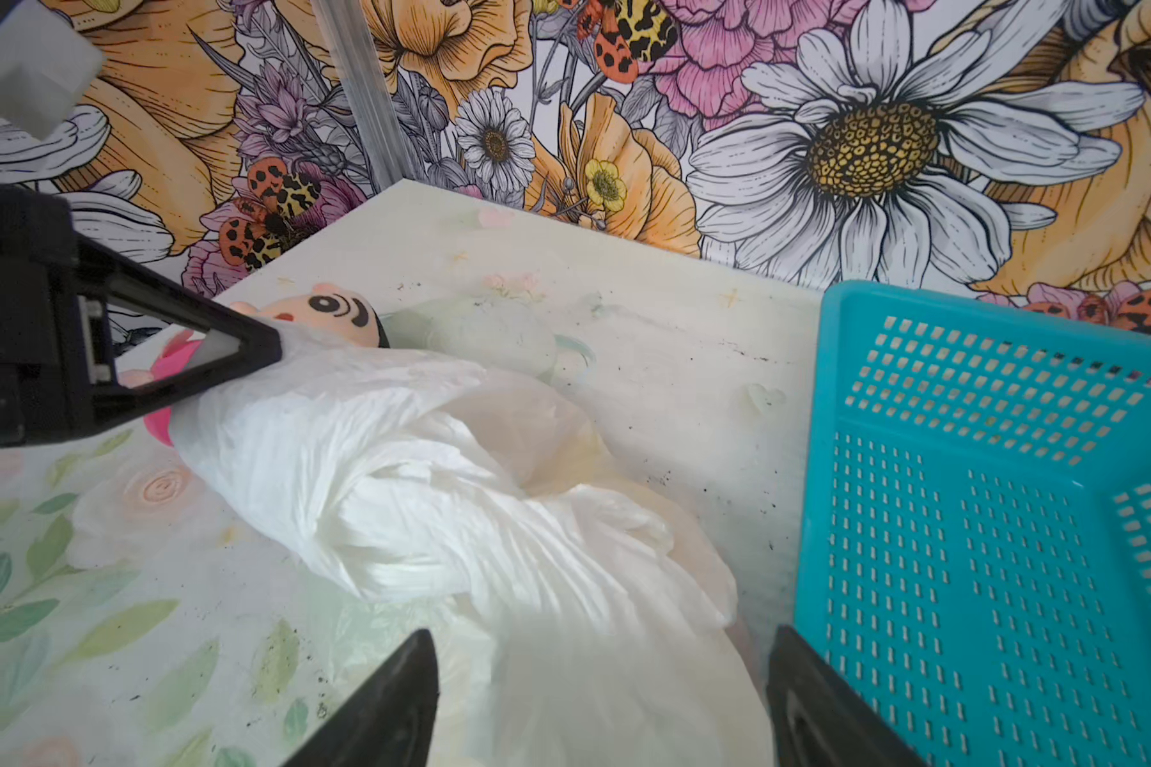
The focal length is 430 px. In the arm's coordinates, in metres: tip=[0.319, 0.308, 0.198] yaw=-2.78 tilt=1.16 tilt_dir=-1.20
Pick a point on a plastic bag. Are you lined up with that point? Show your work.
Plastic bag: pixel (394, 515)
Spot straight below the gripper: (610, 729)
Gap right in the picture: about -0.086 m
Gap up in the picture: about 0.056 m
Picture right, in the arm's axes = (cos(yaw), sin(yaw)) = (cos(-2.78), sin(-2.78)) = (-0.935, -0.354)
Picture up, in the arm's axes = (-sin(yaw), cos(yaw)) = (0.354, -0.935)
Move = gap right * picture right + gap up * picture up = -0.086 * (-0.935, -0.354) + 0.056 * (0.354, -0.935) = (0.100, -0.022) m
New position = tip + move = (0.319, 0.308) + (0.100, -0.022) = (0.419, 0.286) m
Distance to move = sqrt(0.100^2 + (-0.022)^2) = 0.102 m
Lined up (within 0.02 m)? 0.102 >= 0.02, so no
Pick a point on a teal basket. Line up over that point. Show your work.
Teal basket: pixel (1012, 571)
Spot straight below the gripper: (610, 729)
Gap right in the picture: about 0.278 m
Gap up in the picture: about 0.084 m
Picture right, in the arm's axes = (cos(yaw), sin(yaw)) = (cos(-2.78), sin(-2.78)) = (-0.935, -0.354)
Picture up, in the arm's axes = (-sin(yaw), cos(yaw)) = (0.354, -0.935)
Move = gap right * picture right + gap up * picture up = 0.278 * (-0.935, -0.354) + 0.084 * (0.354, -0.935) = (-0.230, -0.177) m
New position = tip + move = (0.319, 0.308) + (-0.230, -0.177) = (0.089, 0.131) m
Distance to move = sqrt((-0.230)^2 + (-0.177)^2) = 0.290 m
Lined up before moving (within 0.02 m)? 0.290 >= 0.02, so no
